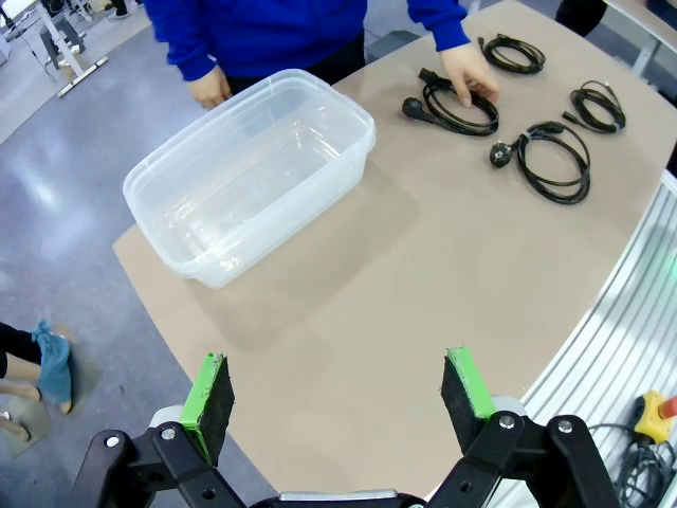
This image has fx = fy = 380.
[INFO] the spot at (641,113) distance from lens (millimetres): 644
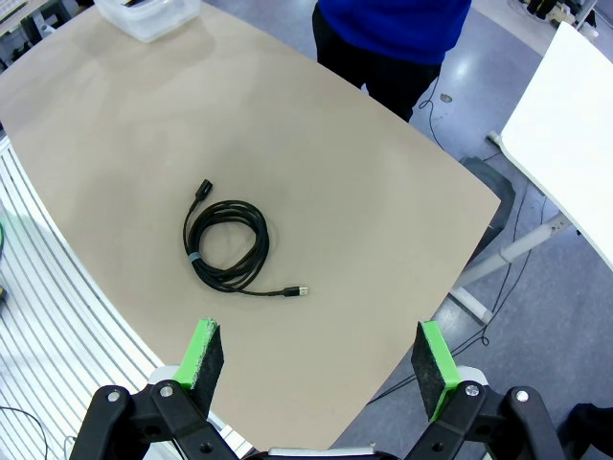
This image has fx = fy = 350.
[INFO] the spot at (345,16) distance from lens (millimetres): 708
